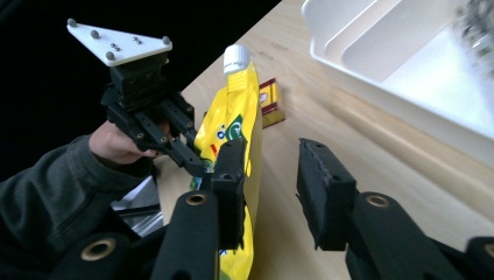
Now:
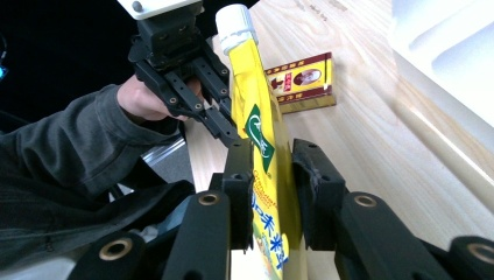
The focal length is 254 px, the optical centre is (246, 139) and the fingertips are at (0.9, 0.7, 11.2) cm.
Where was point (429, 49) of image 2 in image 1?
[337, 49]
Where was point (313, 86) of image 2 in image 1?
[265, 104]
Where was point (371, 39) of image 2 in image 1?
[308, 65]
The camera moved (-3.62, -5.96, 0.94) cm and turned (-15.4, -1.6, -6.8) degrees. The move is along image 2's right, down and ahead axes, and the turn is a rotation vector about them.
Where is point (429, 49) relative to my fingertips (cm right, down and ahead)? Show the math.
Match in image 1: (337, 49)
Lens distortion: small
Without the rotation = (337, 49) rotated by (15.4, 1.6, 6.8) degrees = (375, -25)
Parallax in y = -25 − 49 = -74 px
Pixels from centre = -25 − 139 = -164 px
Depth = (focal length × move down − pixels from centre × move ahead) ÷ parallax = (254 × (-5.96) − (-164) × 0.94) ÷ (-74) = (-1513.84 − (-154.16)) ÷ (-74) = -1359.68 ÷ (-74) = 18.4 cm
Right of the camera ≈ 13.4 cm
Down from the camera ≈ -6.6 cm
From the fingertips = (right, down, depth) − fingertips = (13.4, -6.6, 18.4) − (0.9, 0.7, 11.2) = (12.5, -7.3, 7.2) cm
If I closed now, would that point be between the fingertips? no
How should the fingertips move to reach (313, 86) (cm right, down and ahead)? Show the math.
Match in image 1: (265, 104)
Lens distortion: small
Without the rotation = (265, 104) rotated by (15.4, 1.6, 6.8) degrees = (283, 33)
Parallax in y = 33 − 86 = -53 px
Pixels from centre = 33 − 139 = -106 px
Depth = (focal length × move down − pixels from centre × move ahead) ÷ parallax = (254 × (-5.96) − (-106) × 0.94) ÷ (-53) = (-1513.84 − (-99.64)) ÷ (-53) = -1414.2 ÷ (-53) = 26.7 cm
Right of the camera = (x − centre x) × depth ÷ focal length = (313 − 246) × 26.7 ÷ 254 = 7.0 cm
Down from the camera = (y − centre y) × depth ÷ focal length = (86 − 139) × 26.7 ÷ 254 = -5.6 cm
From the fingertips = (right, down, depth) − fingertips = (7.0, -5.6, 26.7) − (0.9, 0.7, 11.2) = (6.1, -6.3, 15.5) cm
If I closed now, would that point be between the fingertips? no
